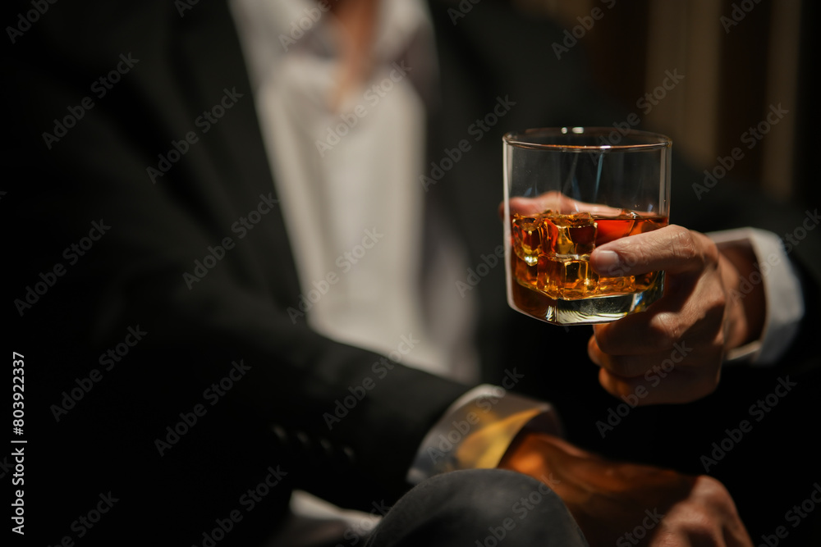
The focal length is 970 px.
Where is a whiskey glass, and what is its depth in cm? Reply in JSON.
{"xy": [580, 219], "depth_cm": 46.7}
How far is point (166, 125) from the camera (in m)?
0.731
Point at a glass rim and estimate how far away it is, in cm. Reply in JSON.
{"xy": [585, 132], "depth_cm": 53.3}
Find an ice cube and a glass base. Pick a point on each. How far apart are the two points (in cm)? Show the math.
Ice cube: pixel (571, 234), depth ≈ 46.1 cm
Glass base: pixel (592, 307), depth ≈ 46.2 cm
Offset across the image ≈ 3.6 cm
Depth offset = 46.2 - 46.1 = 0.1 cm
Total distance = √(offset across the image² + depth offset²) = √(3.6² + 0.1²) = 3.6 cm
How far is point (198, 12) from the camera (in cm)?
78.7
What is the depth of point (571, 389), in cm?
78.9
